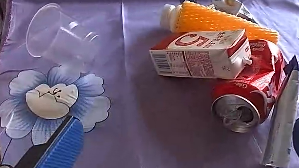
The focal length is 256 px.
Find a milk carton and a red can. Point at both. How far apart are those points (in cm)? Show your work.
Milk carton: at (202, 55), depth ≈ 26.8 cm
Red can: at (248, 96), depth ≈ 24.3 cm
Gap in the image plane ≈ 6.0 cm
Depth gap = 26.8 − 24.3 = 2.5 cm
Distance = √(gap in the image plane² + depth gap²) = √(6.0² + 2.5²) = 6.5 cm
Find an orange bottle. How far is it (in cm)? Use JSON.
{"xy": [215, 22], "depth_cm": 33.8}
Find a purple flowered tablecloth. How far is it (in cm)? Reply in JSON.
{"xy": [173, 150], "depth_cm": 24.6}
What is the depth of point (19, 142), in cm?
21.4
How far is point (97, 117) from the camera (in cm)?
26.2
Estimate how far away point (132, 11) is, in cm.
43.8
